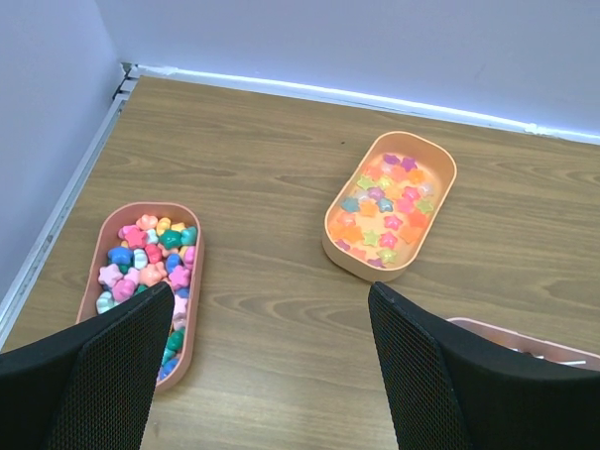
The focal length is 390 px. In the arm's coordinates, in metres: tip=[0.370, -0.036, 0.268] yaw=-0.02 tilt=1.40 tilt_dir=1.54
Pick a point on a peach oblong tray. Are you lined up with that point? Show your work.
Peach oblong tray: pixel (125, 215)
Where the gripper would land if lowered vertically: (266, 395)
Gap right in the image ≈ -0.154 m
Gap up in the image ≈ 0.175 m
Image right, in the arm's axes = (cos(yaw), sin(yaw)) = (cos(-0.02), sin(-0.02)) = (1.000, -0.020)
Image up, in the arm's axes = (-sin(yaw), cos(yaw)) = (0.020, 1.000)
Move = gap right × image right + gap up × image up = -0.154 × (1.000, -0.020) + 0.175 × (0.020, 1.000) = (-0.150, 0.178) m
Goal = tip + move = (0.370, -0.036) + (-0.150, 0.178) = (0.220, 0.142) m
Length of the move = √((-0.150)² + 0.178²) = 0.233 m
Lined up (within 0.02 m)? 0.233 ≥ 0.02, so no
